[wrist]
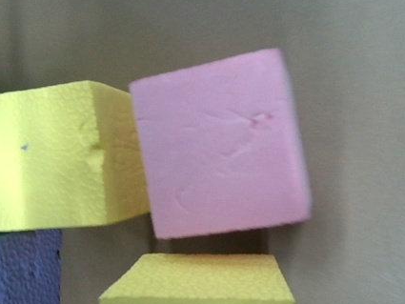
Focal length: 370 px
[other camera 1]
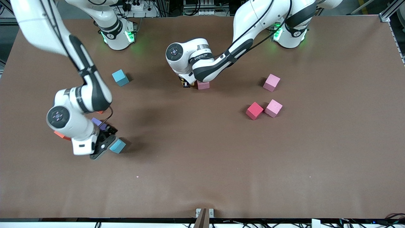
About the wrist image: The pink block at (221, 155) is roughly 2 in across.
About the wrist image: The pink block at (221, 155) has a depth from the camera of 5 in.
